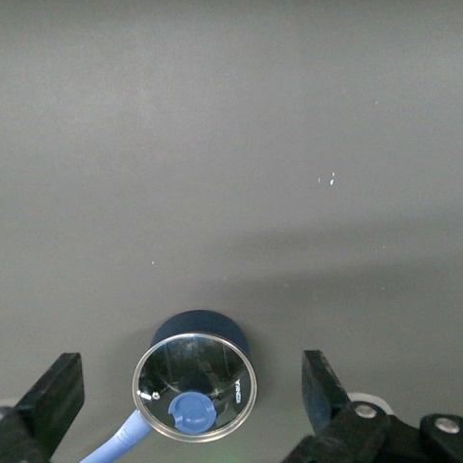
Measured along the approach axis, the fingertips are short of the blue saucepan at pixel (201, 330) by 14 inches.
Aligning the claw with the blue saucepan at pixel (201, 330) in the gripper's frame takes 1 inch left and 4 inches down.
